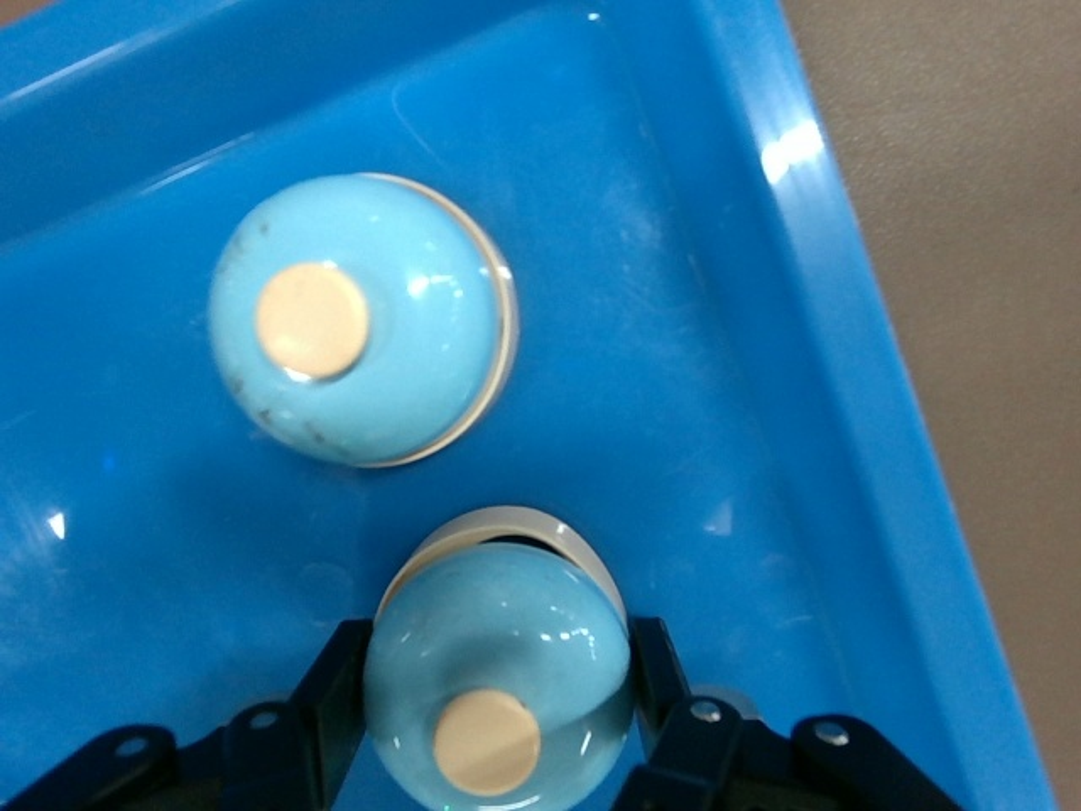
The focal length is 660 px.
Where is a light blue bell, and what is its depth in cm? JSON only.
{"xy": [509, 634], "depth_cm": 12.4}
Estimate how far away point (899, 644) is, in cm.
12.8
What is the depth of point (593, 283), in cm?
15.1
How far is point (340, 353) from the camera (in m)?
0.114
